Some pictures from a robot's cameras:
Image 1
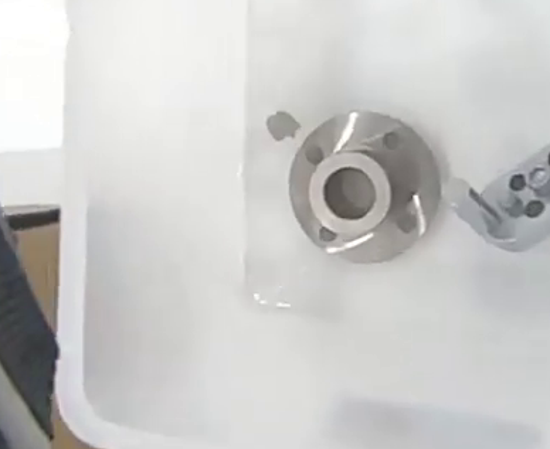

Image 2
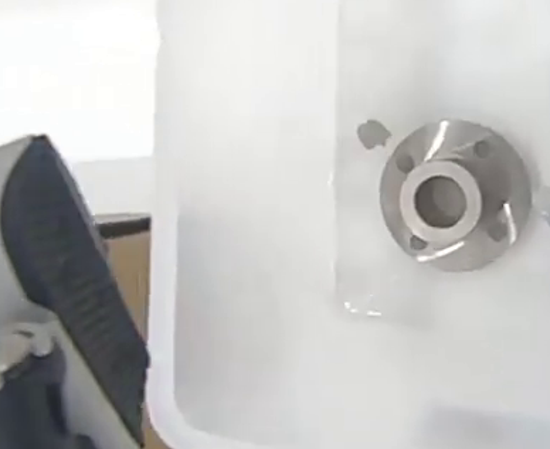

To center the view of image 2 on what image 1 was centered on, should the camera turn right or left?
right
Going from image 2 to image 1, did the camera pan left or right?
right
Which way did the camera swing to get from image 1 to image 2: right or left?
left
